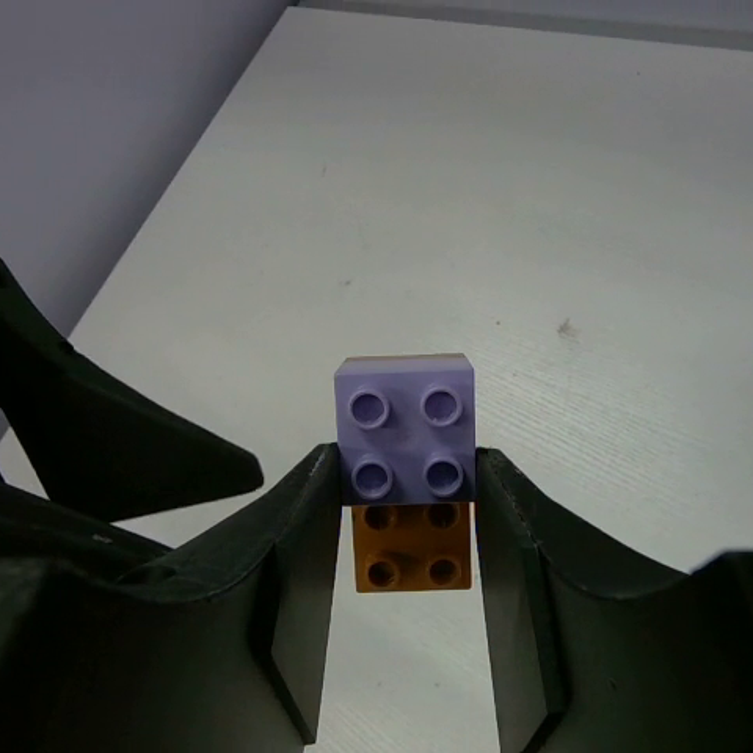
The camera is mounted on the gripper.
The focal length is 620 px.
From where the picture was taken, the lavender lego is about 5.4 inches away.
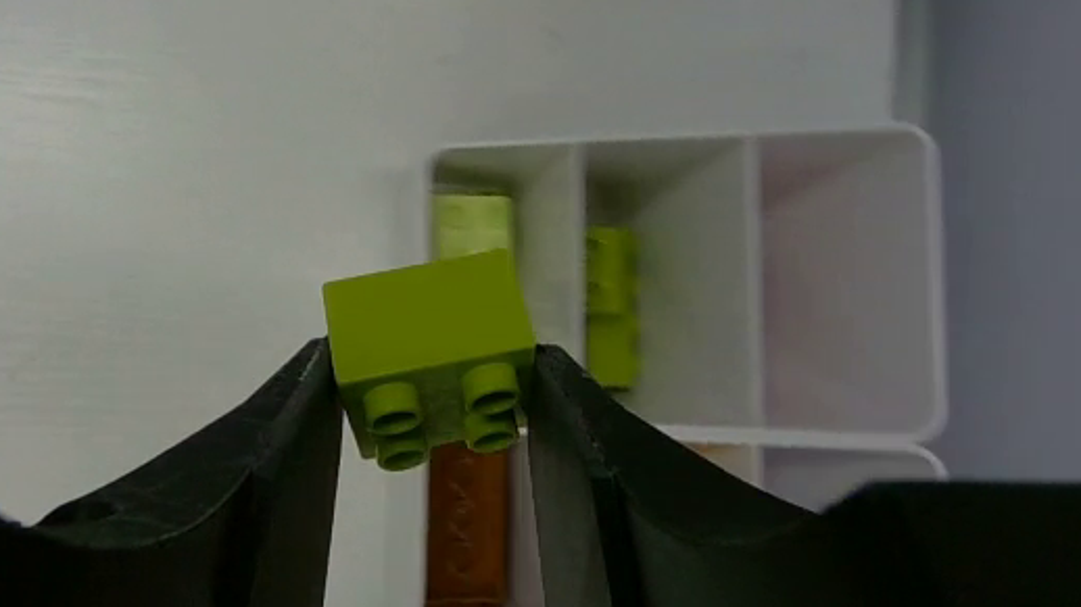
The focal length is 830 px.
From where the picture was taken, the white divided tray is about 12.9 inches away.
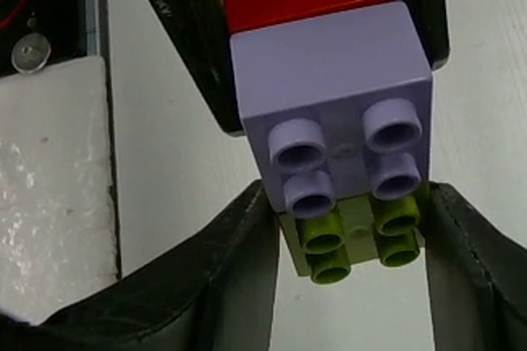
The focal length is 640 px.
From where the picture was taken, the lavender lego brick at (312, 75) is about 4.1 inches away.
